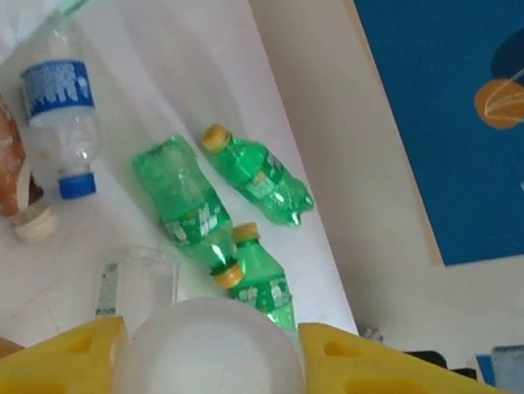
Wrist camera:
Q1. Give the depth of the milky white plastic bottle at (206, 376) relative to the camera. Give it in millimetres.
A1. Depth: 82 millimetres.

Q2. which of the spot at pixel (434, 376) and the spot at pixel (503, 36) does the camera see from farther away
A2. The spot at pixel (503, 36) sits farther back.

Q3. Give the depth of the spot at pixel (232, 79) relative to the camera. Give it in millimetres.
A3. Maybe 679 millimetres.

